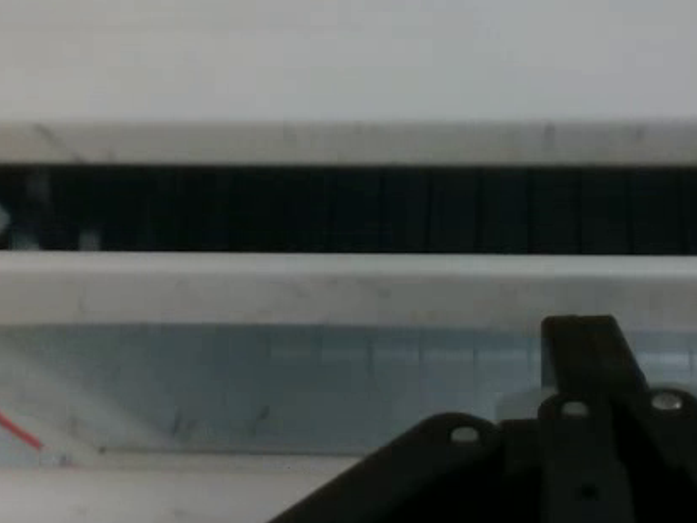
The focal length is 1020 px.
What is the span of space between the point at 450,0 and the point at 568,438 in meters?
0.098

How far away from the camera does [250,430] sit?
46.0 centimetres

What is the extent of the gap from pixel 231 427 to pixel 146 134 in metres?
0.275

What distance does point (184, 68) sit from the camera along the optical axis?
201 mm

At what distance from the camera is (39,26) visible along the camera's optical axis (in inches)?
8.28

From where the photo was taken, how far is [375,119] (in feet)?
0.625

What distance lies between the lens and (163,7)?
0.683 feet

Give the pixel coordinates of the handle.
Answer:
(48, 508)

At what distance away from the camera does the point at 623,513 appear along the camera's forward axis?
114 millimetres

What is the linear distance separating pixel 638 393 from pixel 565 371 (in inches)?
0.58

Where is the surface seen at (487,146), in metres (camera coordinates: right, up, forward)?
(0.026, 0.022, 0.194)

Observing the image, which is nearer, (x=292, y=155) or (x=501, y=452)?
(x=501, y=452)

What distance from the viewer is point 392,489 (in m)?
0.129

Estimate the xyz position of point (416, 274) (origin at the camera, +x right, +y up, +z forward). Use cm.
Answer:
(1.4, -0.3, 20.4)

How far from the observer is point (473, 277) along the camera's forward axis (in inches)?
7.98

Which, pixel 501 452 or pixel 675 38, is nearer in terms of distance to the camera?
pixel 501 452

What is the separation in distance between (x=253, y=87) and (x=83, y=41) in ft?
0.121

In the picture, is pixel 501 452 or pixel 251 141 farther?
pixel 251 141
